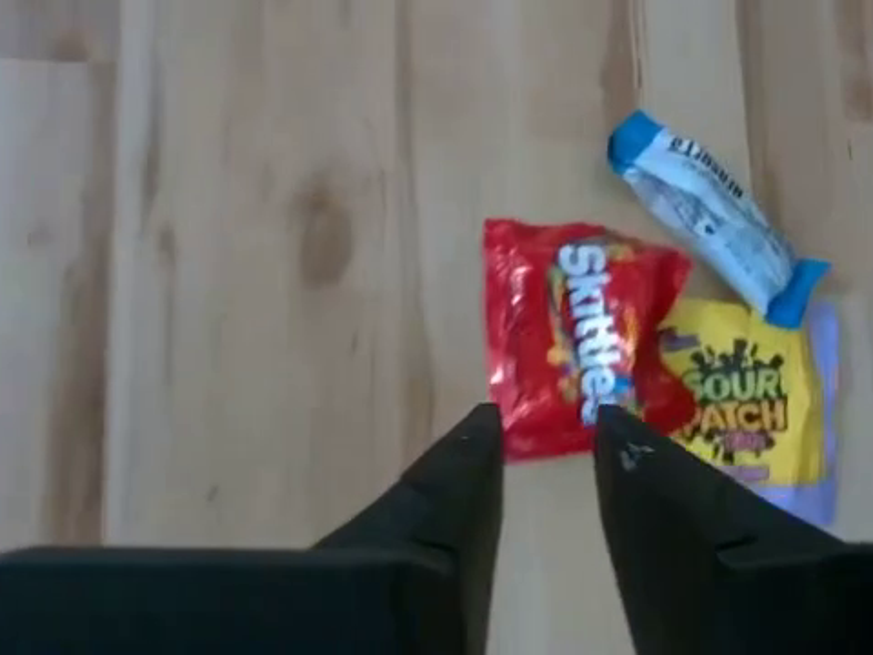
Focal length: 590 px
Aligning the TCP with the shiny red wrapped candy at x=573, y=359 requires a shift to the right.
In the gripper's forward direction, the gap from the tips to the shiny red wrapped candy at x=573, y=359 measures 81 millimetres.
